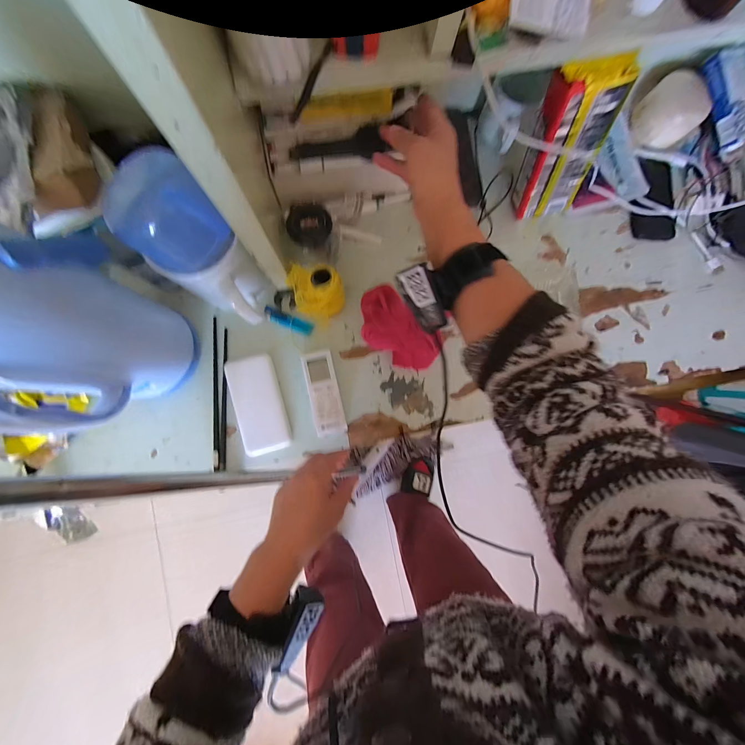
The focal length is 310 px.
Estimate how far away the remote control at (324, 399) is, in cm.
46.7
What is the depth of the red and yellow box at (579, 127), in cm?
42.0
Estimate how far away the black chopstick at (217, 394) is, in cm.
46.1
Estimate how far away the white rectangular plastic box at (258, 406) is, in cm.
46.3
